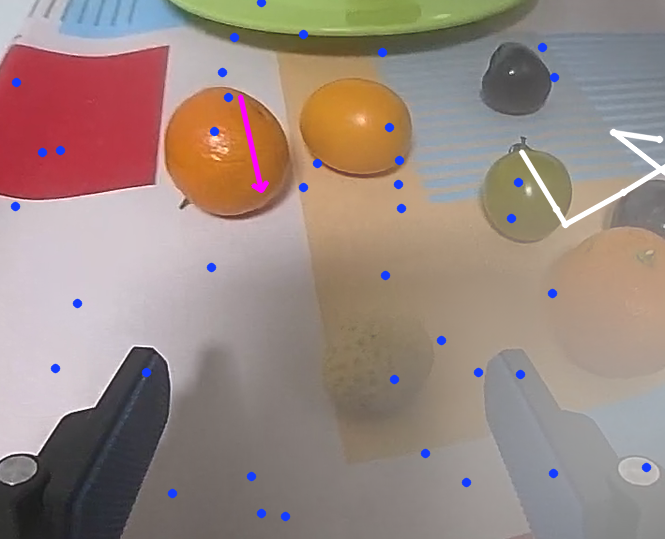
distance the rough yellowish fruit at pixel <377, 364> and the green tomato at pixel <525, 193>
I get 6.9 centimetres.
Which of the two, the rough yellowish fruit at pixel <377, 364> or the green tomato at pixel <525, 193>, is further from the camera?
The green tomato is further away.
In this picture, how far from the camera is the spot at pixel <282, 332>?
15.8 centimetres from the camera.
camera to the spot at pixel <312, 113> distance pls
Somewhere near 17.9 centimetres.
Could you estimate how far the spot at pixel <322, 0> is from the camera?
Estimated at 25.9 centimetres.
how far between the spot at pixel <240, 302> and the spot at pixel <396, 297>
About 4.4 centimetres apart.
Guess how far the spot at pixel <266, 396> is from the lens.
Somewhere near 14.6 centimetres.
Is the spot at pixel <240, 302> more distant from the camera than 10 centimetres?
Yes
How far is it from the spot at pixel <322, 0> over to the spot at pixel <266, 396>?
It comes to 19.9 centimetres.
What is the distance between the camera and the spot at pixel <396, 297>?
Maybe 16.4 centimetres.
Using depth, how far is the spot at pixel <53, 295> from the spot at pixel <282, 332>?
About 7.3 centimetres.
